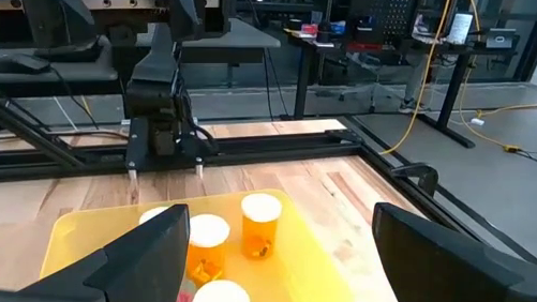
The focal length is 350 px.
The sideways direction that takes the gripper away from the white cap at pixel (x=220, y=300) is right.
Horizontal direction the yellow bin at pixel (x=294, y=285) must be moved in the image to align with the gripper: left.
